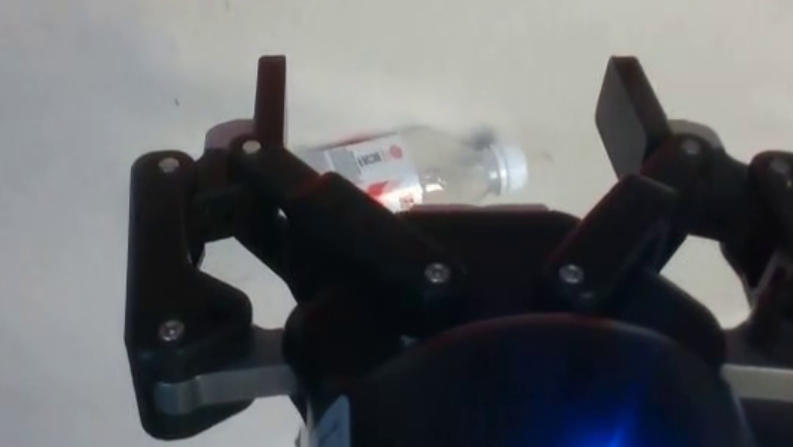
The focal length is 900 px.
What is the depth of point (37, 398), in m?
0.689
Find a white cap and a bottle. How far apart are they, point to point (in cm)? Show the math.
White cap: at (511, 157), depth: about 55.7 cm
Bottle: at (408, 167), depth: about 53.6 cm
Gap across the image: about 6.5 cm
Depth gap = 55.7 - 53.6 = 2.1 cm
Distance = sqrt(gap across the image^2 + depth gap^2) = sqrt(6.5^2 + 2.1^2) = 6.8 cm
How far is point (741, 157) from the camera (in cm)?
65.8
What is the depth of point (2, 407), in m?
0.687
